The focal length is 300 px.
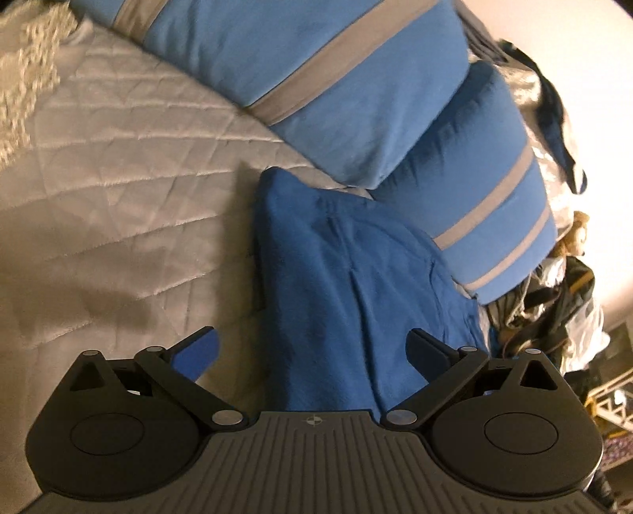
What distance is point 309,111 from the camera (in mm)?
294

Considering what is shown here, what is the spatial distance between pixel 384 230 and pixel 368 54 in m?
0.199

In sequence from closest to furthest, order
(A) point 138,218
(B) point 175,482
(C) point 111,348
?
(B) point 175,482 < (C) point 111,348 < (A) point 138,218

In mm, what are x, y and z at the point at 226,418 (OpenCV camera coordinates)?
(-22, 38, 60)

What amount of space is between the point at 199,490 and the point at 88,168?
19.8 cm

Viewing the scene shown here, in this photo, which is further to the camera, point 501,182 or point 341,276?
point 501,182

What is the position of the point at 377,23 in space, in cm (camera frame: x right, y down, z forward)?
(6.6, -25.4, 22.6)

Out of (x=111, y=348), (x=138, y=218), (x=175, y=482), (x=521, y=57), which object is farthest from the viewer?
(x=521, y=57)

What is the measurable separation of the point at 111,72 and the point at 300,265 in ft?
0.820

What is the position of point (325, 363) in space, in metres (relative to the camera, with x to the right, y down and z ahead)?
(0.005, 0.061, 0.165)

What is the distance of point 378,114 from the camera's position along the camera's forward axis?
30.8 cm

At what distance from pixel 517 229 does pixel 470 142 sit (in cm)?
27.6

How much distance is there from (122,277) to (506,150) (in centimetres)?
54.9

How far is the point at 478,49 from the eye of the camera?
1.137 feet

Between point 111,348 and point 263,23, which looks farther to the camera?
point 263,23

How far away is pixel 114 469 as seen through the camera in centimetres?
3.5

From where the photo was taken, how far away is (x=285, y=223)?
0.219 metres

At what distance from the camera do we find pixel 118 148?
0.165m

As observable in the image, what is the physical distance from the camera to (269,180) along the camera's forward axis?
24.1 cm

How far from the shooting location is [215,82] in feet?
0.827

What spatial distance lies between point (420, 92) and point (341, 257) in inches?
9.83

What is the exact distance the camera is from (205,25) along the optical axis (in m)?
0.189

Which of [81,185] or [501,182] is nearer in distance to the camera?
[81,185]
